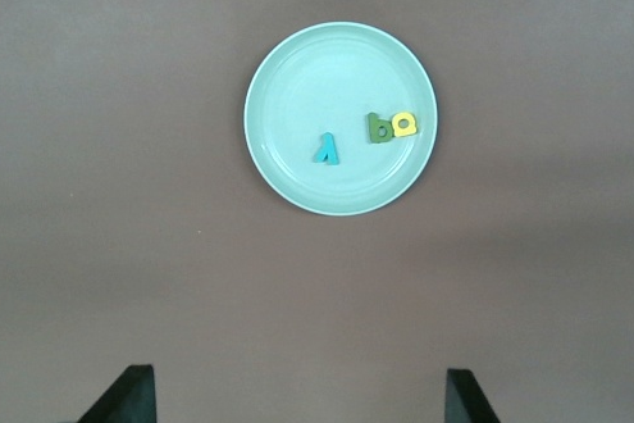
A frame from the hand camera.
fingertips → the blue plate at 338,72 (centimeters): 39.9
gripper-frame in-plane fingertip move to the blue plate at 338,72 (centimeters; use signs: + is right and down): 1.6, -15.0
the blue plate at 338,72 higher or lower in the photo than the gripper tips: higher
